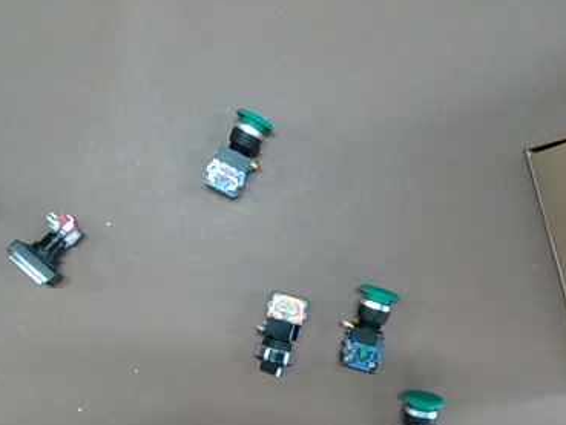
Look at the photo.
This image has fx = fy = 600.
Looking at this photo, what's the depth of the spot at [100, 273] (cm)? Approximately 56.7 centimetres.
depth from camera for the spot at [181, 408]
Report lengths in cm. 56.3 centimetres or so.
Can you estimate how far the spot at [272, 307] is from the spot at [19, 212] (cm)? Around 26.4 centimetres.
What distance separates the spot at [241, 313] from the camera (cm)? Roughly 57.3 centimetres from the viewpoint.
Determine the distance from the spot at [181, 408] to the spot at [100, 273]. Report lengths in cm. About 15.5 centimetres.
